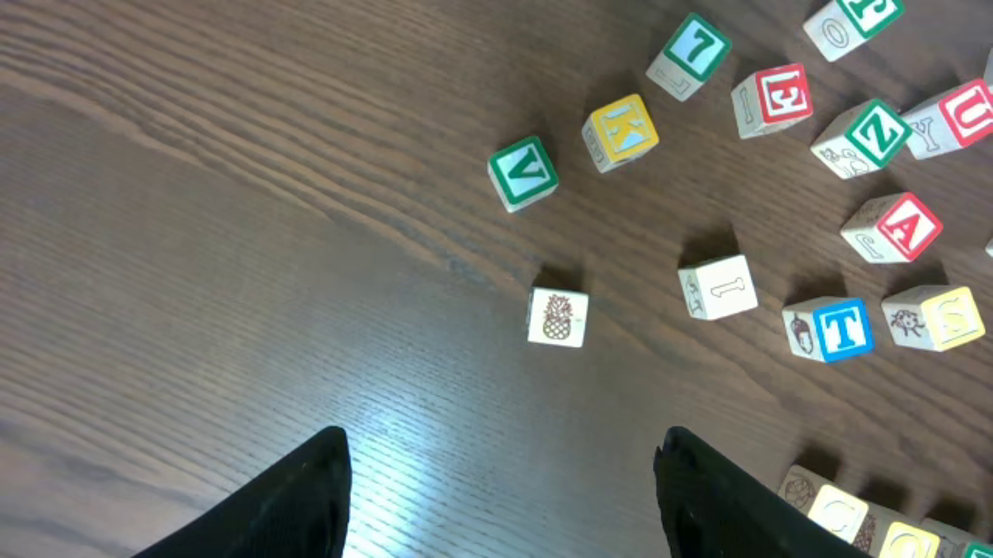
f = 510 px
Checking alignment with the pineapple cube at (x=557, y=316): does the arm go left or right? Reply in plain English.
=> My answer: right.
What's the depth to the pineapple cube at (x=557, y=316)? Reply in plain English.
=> About 276 mm from the camera.
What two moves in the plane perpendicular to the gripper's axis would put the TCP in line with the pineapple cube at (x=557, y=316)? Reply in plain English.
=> The gripper should go 32 mm to the right and 67 mm down.
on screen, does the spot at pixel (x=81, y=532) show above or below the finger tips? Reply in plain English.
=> The spot at pixel (x=81, y=532) appears below the finger tips in the picture.
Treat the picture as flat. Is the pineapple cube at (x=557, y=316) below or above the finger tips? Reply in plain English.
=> The pineapple cube at (x=557, y=316) appears above the finger tips in the picture.
